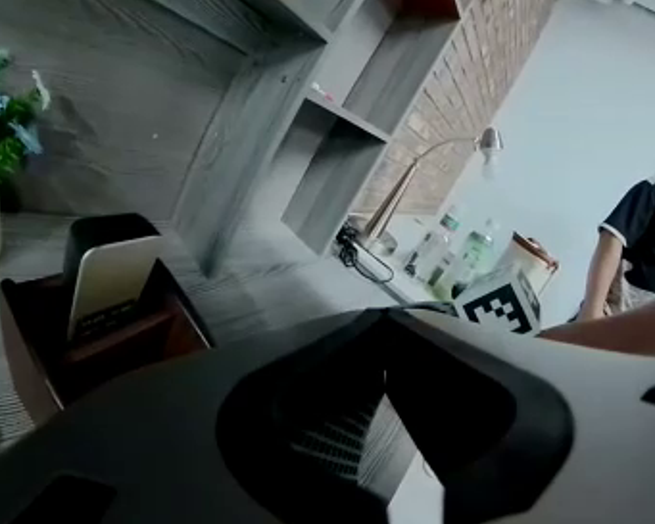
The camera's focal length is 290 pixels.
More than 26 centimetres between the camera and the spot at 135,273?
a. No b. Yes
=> a
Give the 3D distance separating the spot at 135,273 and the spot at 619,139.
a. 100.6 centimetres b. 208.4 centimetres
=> b
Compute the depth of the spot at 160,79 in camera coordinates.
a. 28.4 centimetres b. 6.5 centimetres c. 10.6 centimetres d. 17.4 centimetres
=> a
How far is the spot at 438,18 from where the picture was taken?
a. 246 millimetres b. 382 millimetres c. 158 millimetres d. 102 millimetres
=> b
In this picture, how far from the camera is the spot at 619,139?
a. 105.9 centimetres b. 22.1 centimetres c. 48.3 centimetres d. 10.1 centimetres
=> a
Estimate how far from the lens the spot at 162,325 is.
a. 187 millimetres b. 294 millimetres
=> a
